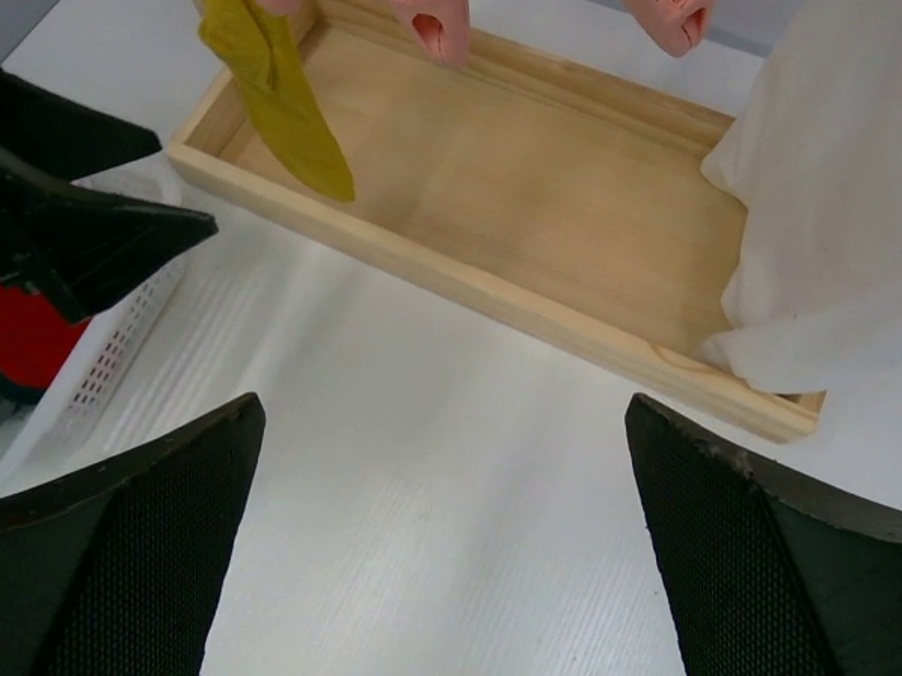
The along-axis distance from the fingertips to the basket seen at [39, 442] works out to 0.108 meters.
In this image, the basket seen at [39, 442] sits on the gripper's left.
